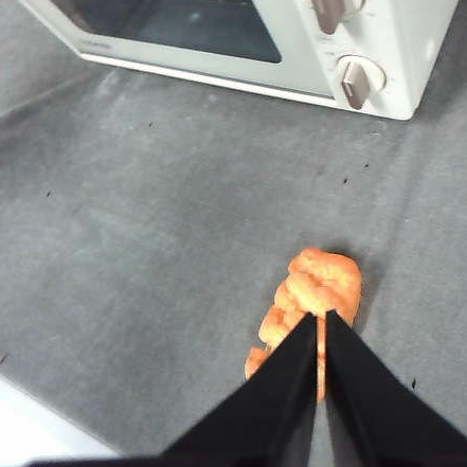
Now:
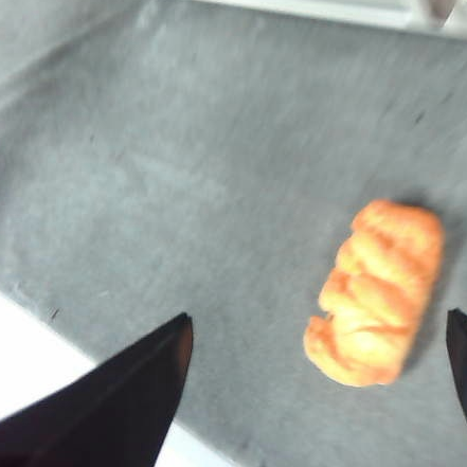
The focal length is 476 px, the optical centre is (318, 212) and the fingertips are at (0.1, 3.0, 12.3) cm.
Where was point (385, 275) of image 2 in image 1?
[314, 309]
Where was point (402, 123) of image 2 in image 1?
[331, 185]
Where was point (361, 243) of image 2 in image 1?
[295, 283]
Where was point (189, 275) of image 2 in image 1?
[139, 319]
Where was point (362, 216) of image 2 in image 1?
[296, 261]
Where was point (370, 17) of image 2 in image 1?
[304, 99]
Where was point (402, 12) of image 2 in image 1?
[329, 98]
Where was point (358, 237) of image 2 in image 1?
[293, 279]
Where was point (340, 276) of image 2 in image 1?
[277, 311]
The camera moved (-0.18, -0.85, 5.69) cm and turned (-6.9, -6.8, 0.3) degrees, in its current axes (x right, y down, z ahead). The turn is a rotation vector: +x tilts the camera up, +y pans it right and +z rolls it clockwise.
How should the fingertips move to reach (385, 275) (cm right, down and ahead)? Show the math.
Match in image 1: (314, 309)
Lens distortion: small
With the camera's turn undone = (314, 309) rotated by (6.9, 6.8, -0.3) degrees = (371, 251)
Shift in y = 251 − 275 = -24 px
Pixels from centre = 251 − 212 = 39 px
Depth = (focal length × move down − pixels from centre × move ahead) / shift = (476 × (-0.85) − 39 × 5.69) / (-24) = (-404.6 − 221.91) / (-24) = -626.51 / (-24) = 26.1 cm
Right of the camera = (x − centre x) × depth / focal length = (385 − 318) × 26.1 / 476 = 3.7 cm
Down from the camera = (y − centre y) × depth / focal length = (275 − 212) × 26.1 / 476 = 3.5 cm
Offset = (right, down, depth) − fingertips = (3.7, 3.5, 26.1) − (0.1, 3.0, 12.3) = (3.6, 0.5, 13.8) cm
Between the fingers? no
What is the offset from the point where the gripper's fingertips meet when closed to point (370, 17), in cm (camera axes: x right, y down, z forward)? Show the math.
Match in image 1: (304, 99)
Lens distortion: small, but the shift is too small to rely on once the turn is undone
Depth ≈ 32.4 cm
Right of the camera = (x − centre x) × depth / focal length = (370 − 318) × 32.4 / 476 = 3.5 cm
Down from the camera = (y − centre y) × depth / focal length = (17 − 212) × 32.4 / 476 = -13.3 cm
Offset = (right, down, depth) − fingertips = (3.5, -13.3, 32.4) − (0.1, 3.0, 12.3) = (3.4, -16.3, 20.1) cm
Between the fingers? no
